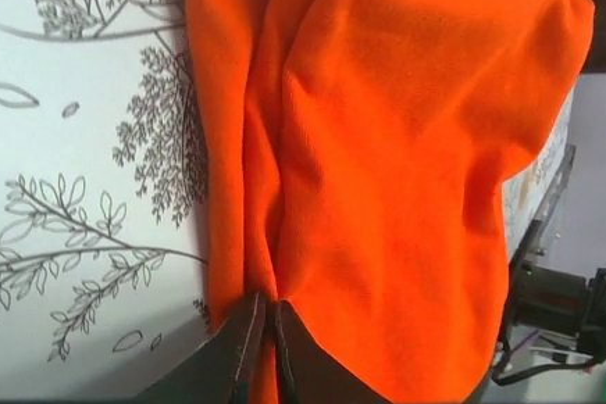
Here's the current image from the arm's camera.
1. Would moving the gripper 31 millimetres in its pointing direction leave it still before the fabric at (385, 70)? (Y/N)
Y
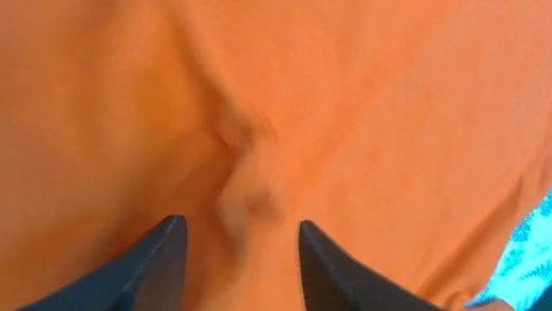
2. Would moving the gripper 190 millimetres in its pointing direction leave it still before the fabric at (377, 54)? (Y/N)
N
